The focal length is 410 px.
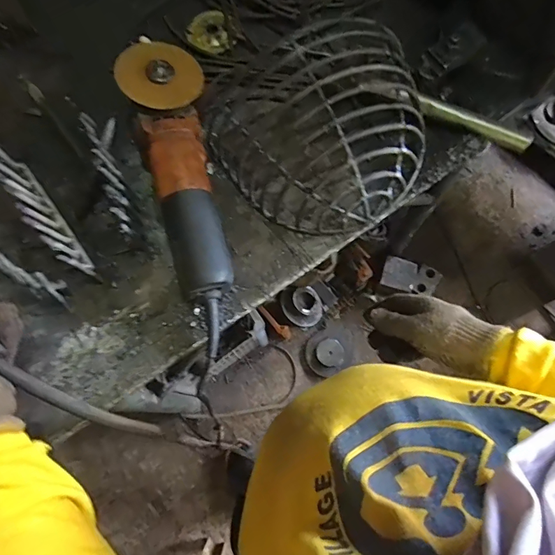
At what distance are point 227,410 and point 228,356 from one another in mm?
187

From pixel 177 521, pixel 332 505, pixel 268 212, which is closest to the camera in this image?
pixel 332 505

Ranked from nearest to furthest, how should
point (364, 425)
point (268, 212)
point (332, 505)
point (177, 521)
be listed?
point (332, 505) → point (364, 425) → point (268, 212) → point (177, 521)

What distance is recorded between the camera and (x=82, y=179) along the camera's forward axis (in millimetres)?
511

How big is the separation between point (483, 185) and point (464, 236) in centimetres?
23.0

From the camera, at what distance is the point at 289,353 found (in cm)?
132.1

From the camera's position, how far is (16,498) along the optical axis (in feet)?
0.98

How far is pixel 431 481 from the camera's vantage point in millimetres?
241

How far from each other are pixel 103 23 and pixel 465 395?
2.125 feet

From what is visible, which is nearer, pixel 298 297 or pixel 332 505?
pixel 332 505

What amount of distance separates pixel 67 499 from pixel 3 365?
128mm

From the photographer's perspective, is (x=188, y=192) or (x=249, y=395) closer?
(x=188, y=192)

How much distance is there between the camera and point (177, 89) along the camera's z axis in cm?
44.7

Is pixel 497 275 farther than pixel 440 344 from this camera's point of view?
Yes

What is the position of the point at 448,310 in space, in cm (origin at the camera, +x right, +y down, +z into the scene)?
(18.8, 3.6, 45.5)

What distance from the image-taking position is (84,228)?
1.614 feet

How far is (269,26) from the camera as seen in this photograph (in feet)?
1.86

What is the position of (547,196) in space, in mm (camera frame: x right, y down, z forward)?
(939, -283, 1442)

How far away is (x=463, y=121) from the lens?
0.49m

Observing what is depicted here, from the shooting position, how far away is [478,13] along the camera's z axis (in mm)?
477

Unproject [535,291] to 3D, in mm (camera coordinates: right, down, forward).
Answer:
(812, 45, 1304)

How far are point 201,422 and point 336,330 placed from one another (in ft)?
1.64

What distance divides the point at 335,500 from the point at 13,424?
0.879 ft
